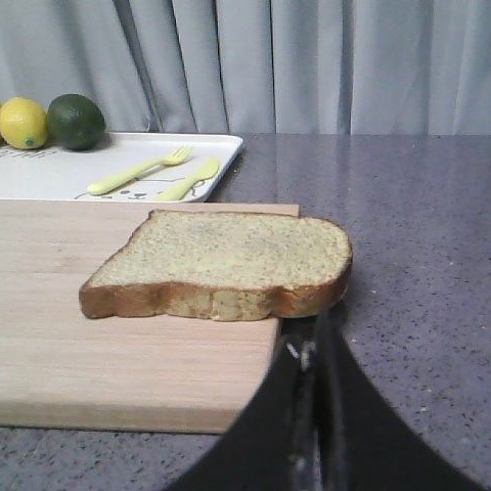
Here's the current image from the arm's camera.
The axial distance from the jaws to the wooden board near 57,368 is 97 millimeters.
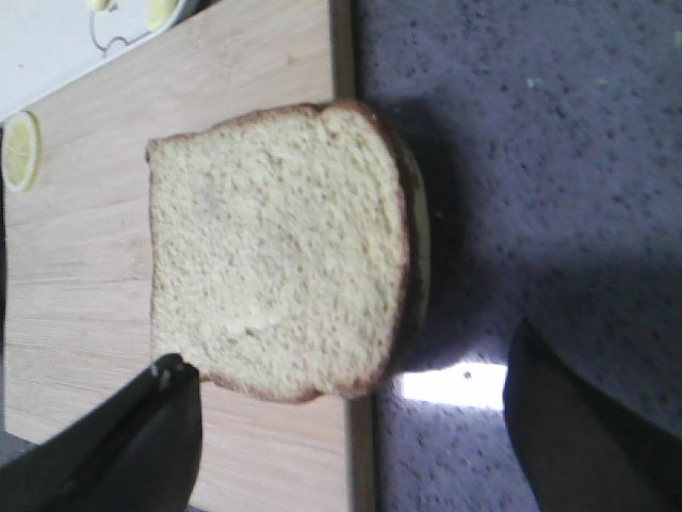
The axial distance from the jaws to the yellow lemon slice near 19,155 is 282 millimeters.
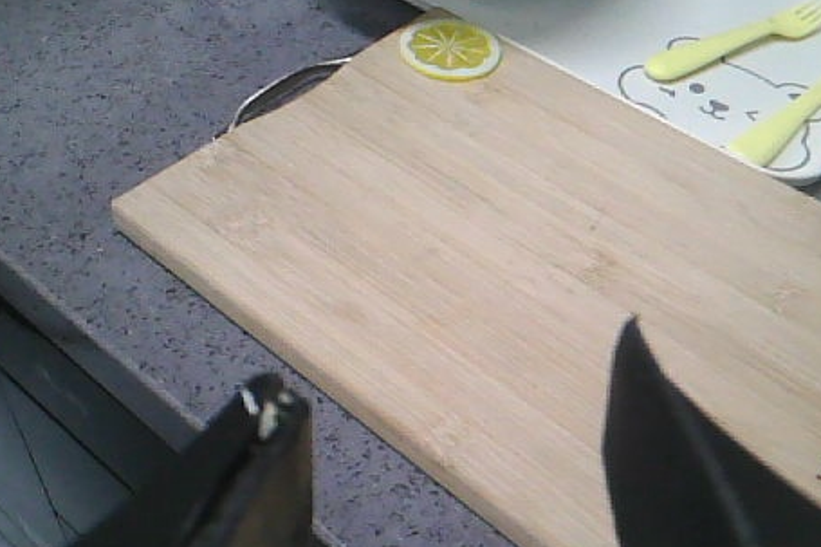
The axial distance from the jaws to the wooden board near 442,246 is 265 millimeters.
